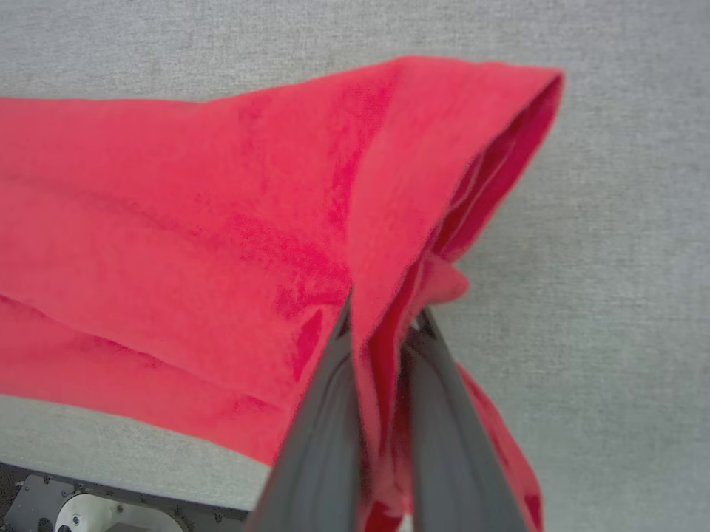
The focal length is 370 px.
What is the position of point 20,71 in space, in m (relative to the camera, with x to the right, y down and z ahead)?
(-0.172, -0.100, 0.188)

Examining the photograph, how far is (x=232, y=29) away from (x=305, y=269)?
4.62 inches

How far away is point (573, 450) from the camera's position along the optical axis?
0.146 m

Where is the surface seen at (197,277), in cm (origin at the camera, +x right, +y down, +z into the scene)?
(-6.9, 0.5, 16.5)

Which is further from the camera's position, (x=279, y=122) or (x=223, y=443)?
(x=223, y=443)

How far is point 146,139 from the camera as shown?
0.168m

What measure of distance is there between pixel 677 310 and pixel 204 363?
0.669ft

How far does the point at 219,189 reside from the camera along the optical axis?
0.162 m

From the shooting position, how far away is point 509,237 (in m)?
0.148

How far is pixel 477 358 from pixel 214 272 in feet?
0.394

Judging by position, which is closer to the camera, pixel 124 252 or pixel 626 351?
pixel 626 351

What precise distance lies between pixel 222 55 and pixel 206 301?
113 mm

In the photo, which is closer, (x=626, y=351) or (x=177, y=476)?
(x=626, y=351)

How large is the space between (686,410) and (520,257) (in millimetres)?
94

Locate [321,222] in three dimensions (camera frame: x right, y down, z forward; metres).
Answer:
(-0.013, -0.018, 0.147)

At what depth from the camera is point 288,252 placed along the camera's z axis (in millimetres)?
158

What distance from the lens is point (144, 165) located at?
16.8 cm

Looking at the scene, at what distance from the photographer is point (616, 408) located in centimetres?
14.3

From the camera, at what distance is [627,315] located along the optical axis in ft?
0.467

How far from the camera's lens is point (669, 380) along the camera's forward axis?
139 mm

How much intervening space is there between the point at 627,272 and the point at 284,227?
14.5 centimetres
